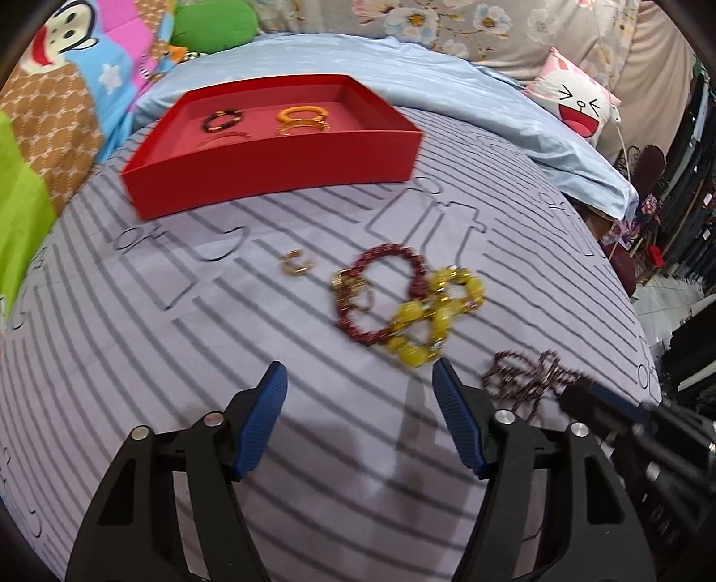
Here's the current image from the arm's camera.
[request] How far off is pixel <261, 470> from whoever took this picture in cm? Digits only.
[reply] 10.1
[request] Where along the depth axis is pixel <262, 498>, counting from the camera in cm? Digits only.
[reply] 9.3
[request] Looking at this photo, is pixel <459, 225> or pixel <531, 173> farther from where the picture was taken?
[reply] pixel <531, 173>
